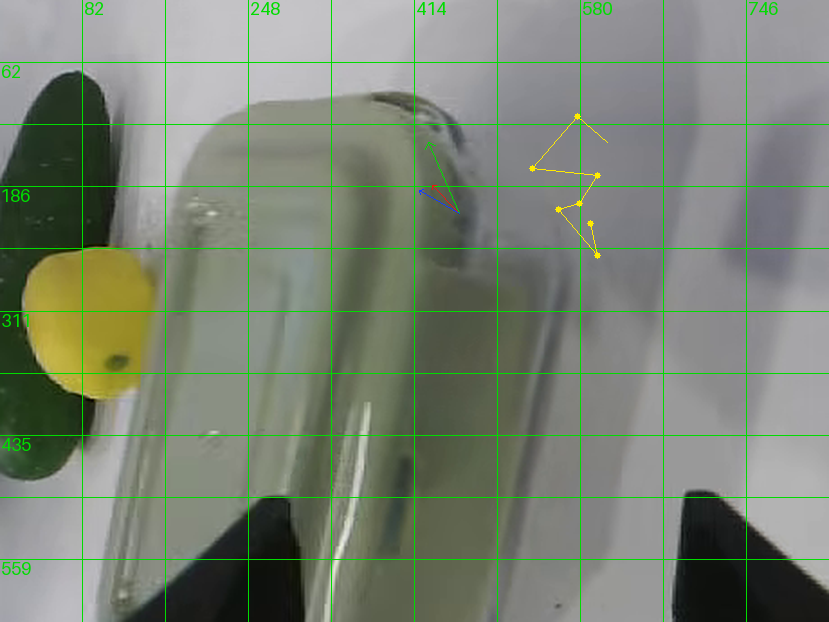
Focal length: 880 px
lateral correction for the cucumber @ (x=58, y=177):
left
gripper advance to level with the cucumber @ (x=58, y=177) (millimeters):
271
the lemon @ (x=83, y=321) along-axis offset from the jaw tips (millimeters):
188
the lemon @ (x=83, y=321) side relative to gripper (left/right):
left
